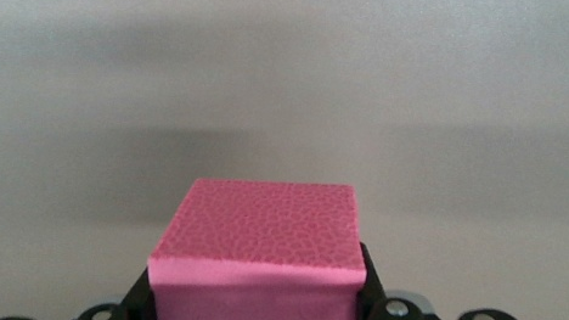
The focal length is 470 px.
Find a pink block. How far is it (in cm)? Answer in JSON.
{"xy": [258, 268], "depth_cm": 12.1}
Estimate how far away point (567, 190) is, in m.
0.32
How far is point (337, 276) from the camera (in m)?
0.12
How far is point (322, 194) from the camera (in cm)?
16.9
